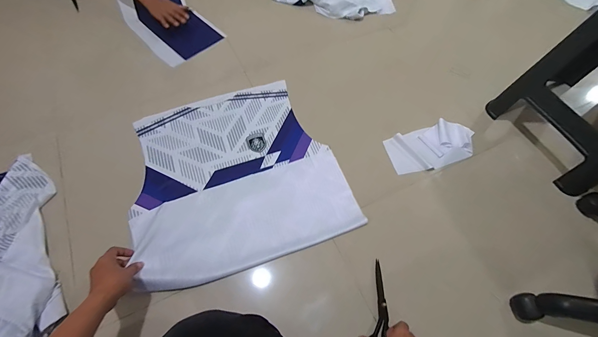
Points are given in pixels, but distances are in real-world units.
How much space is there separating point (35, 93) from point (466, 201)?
1619 mm

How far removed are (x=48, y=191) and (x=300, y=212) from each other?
2.155ft

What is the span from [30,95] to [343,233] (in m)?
1.335

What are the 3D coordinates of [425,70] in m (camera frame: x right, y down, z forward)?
(0.438, -0.341, 1.020)

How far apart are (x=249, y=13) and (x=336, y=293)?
1.061m

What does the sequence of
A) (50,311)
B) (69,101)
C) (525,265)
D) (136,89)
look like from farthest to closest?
(136,89) > (69,101) > (525,265) > (50,311)

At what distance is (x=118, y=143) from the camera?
127.9 cm

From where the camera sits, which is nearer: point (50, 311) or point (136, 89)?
point (50, 311)

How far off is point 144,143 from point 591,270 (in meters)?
1.233

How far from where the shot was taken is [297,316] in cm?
68.9

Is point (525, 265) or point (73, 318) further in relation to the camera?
point (525, 265)

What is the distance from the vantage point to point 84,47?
1218 mm

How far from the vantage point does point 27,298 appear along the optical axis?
0.595 m

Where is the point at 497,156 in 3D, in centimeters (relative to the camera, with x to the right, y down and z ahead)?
(59.4, -3.7, 88.3)

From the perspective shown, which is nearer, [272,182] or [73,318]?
[73,318]

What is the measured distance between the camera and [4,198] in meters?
0.750

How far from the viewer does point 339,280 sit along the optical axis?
71.7 centimetres

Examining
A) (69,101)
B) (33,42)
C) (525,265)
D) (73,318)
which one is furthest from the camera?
(69,101)

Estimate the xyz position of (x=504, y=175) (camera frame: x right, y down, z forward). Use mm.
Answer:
(595, 21, 850)

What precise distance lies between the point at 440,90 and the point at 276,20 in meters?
0.663

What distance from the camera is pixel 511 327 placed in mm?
679

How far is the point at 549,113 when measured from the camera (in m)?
0.813

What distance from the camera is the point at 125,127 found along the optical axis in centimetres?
131.0
